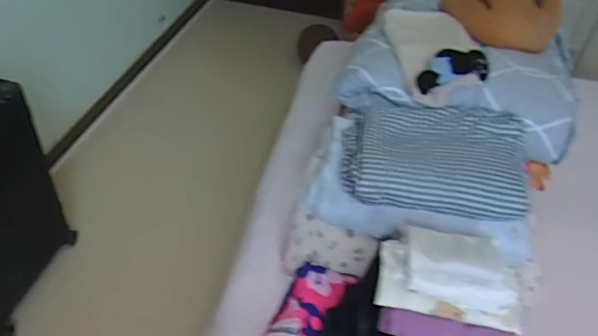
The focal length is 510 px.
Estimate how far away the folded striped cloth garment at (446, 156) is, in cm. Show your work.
Opposite edges: (340, 157), (524, 166)
Real size ~ 40.7 cm
Apparent size = sqrt((524 - 340)**2 + (166 - 157)**2) = 184 px
Distance from the camera = focal length * real size / apparent size = 510 * 40.7 / 184 = 112.8 cm
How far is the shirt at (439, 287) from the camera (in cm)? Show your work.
Opposite edges: (379, 261), (519, 290)
Real size ~ 26.1 cm
Apparent size = sqrt((519 - 379)**2 + (290 - 261)**2) = 143 px
Distance from the camera = focal length * real size / apparent size = 510 * 26.1 / 143 = 93.1 cm
